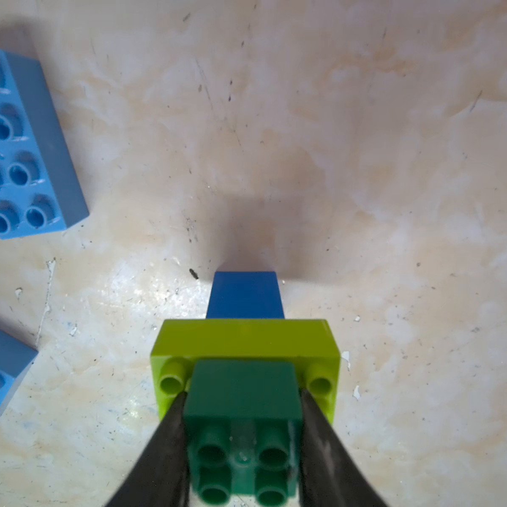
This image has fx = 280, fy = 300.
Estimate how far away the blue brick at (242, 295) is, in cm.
12.8
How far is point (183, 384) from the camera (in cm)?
8.5
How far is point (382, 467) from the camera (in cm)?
19.7
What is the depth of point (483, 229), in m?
0.139
